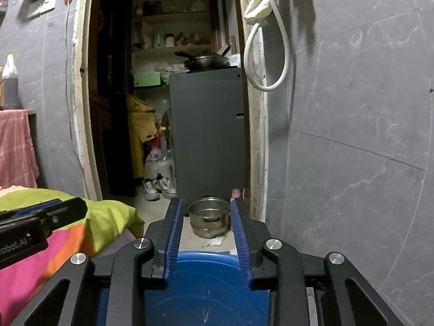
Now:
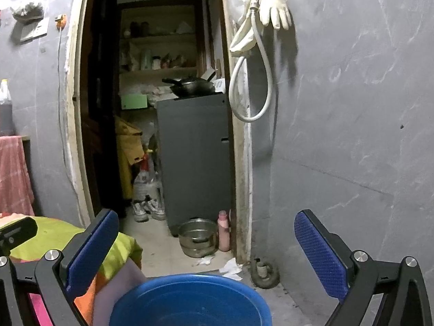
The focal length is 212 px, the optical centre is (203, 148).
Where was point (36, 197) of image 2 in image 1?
[42, 172]
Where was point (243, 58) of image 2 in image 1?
[258, 26]
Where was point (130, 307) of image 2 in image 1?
hidden
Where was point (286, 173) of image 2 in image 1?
[304, 148]
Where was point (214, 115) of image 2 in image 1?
[228, 90]
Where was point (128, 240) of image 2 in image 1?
[127, 210]
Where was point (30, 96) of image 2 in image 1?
[36, 70]
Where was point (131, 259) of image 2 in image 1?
[130, 231]
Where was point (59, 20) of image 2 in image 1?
out of view
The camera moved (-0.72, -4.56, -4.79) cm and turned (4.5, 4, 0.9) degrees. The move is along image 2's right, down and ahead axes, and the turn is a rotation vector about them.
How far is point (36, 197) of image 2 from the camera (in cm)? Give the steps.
Match in image 1: (42, 172)
Lens distortion: too large to triangulate
Estimated depth ~ 71.7 cm
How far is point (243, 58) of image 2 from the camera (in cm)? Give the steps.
Match in image 1: (258, 26)
Lens distortion: too large to triangulate
Estimated depth ~ 69.6 cm
